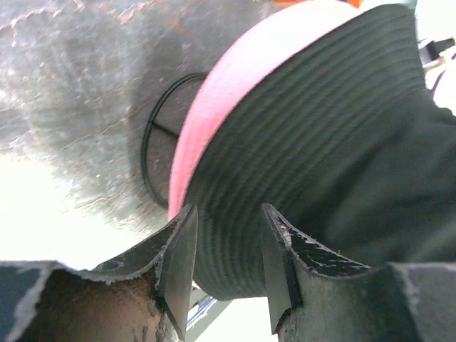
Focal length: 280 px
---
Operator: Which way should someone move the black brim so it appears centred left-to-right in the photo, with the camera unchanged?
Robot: left
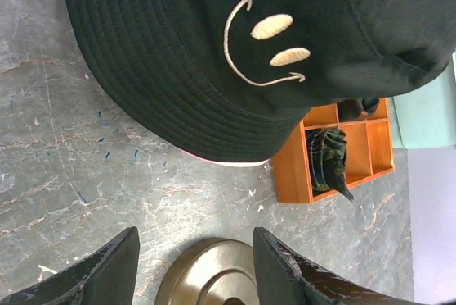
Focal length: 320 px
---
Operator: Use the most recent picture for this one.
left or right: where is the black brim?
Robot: left
